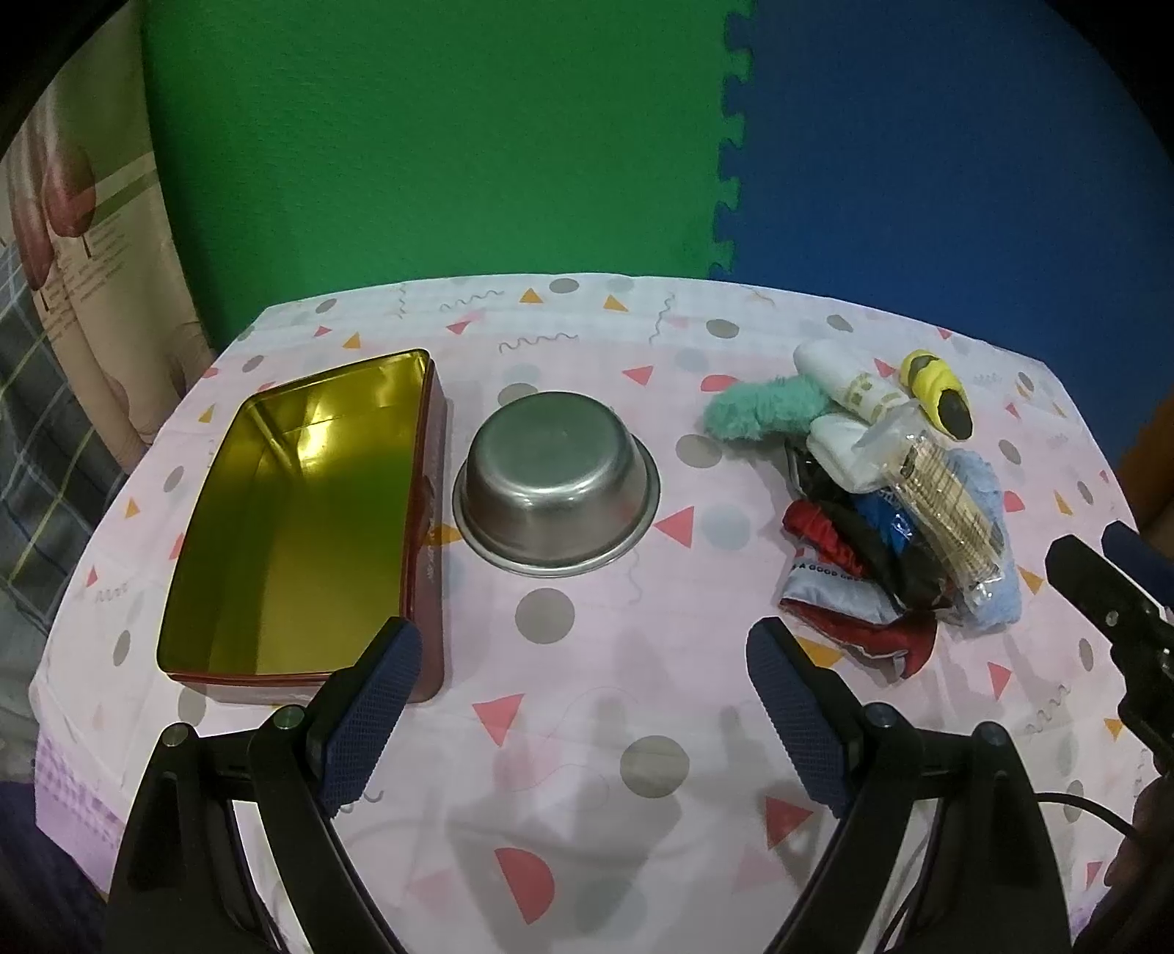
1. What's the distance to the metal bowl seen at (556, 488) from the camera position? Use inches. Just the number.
9.2
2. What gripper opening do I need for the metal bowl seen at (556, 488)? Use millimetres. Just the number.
112
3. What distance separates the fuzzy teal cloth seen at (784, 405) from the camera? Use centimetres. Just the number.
25.9
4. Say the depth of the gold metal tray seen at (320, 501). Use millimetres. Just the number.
282
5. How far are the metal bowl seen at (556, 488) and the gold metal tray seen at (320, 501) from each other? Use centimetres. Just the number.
18.0
